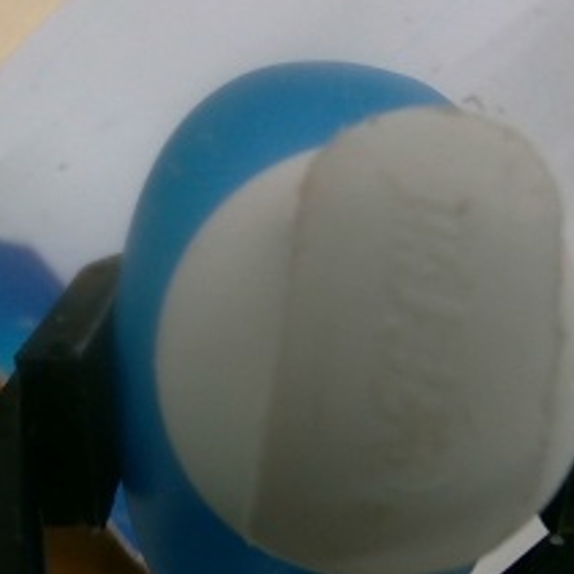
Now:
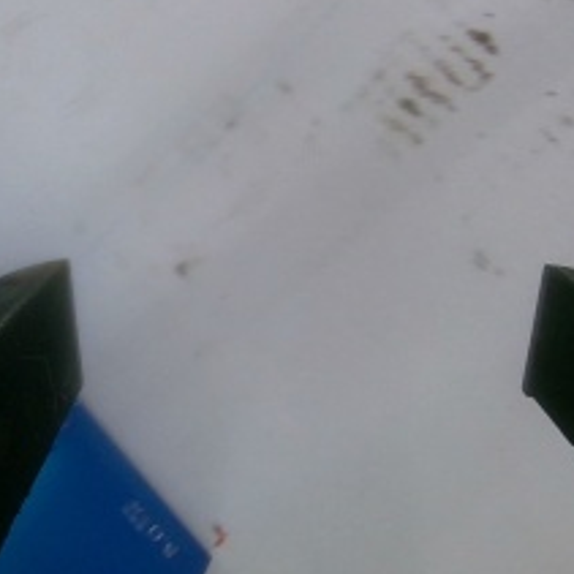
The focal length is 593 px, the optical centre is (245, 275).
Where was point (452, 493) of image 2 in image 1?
hidden
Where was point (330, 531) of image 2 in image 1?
hidden
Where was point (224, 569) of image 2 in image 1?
hidden
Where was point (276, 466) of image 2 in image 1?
hidden
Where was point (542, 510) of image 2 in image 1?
hidden
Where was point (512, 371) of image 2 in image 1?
hidden
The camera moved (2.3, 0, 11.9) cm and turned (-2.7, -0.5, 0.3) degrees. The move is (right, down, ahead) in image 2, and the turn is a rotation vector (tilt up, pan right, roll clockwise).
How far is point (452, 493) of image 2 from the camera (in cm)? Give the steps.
In image 1: hidden, so can't triangulate
Estimated depth ≈ 28.1 cm
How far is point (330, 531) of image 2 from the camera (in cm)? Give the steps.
In image 1: hidden, so can't triangulate
Estimated depth ≈ 28.8 cm
